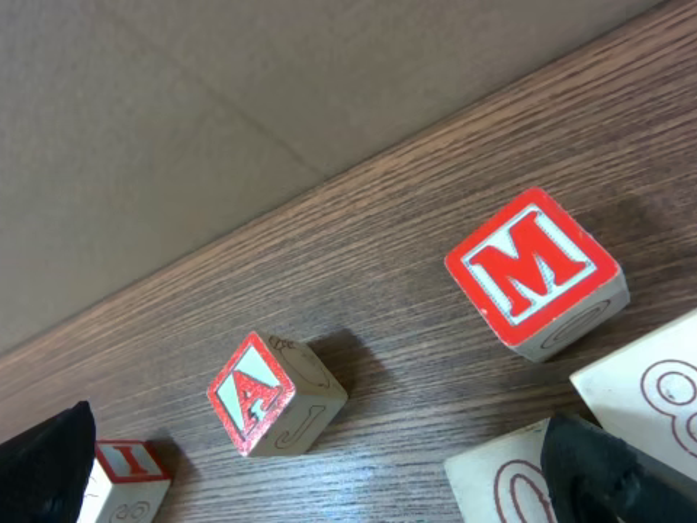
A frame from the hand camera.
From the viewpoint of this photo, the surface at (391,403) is 6.1 inches away.
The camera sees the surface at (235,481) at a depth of 7.1 inches.
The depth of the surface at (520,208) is 4.7 inches.
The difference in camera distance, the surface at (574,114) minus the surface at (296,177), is -1.9 inches.
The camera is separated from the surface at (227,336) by 8.1 inches.
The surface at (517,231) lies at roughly 4.6 inches from the camera.
